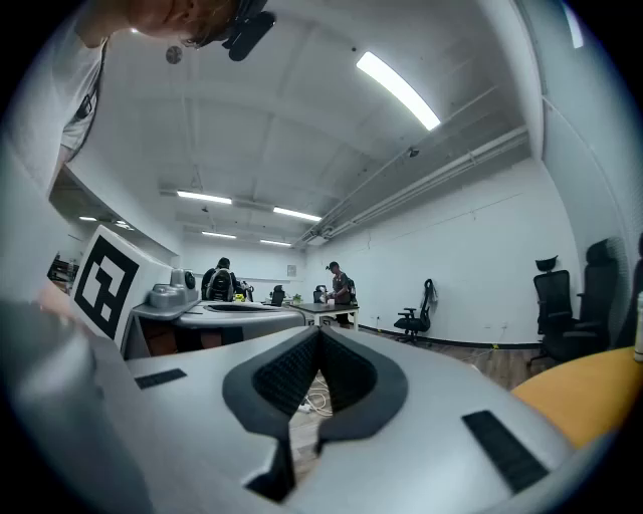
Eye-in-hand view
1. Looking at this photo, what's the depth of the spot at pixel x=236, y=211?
Around 14.5 ft.
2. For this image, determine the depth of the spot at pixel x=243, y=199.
Somewhere near 12.9 ft.
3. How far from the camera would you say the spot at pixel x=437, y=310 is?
It's roughly 7.0 ft from the lens.
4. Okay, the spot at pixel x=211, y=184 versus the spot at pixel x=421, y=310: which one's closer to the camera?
The nearer one is the spot at pixel x=421, y=310.
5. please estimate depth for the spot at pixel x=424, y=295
Approximately 7.0 ft.
